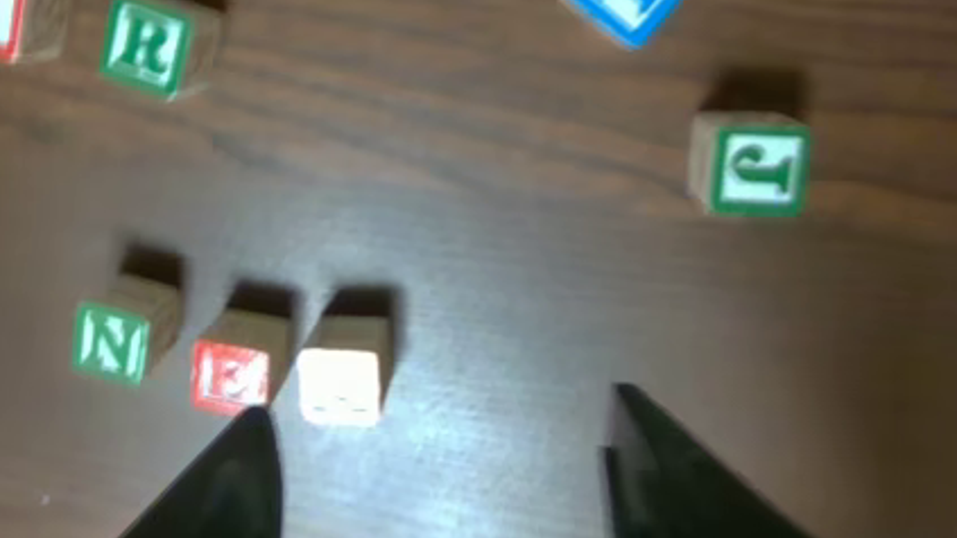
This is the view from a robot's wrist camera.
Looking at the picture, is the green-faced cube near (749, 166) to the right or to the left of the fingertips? right
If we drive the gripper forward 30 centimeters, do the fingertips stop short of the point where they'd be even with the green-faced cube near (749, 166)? nope
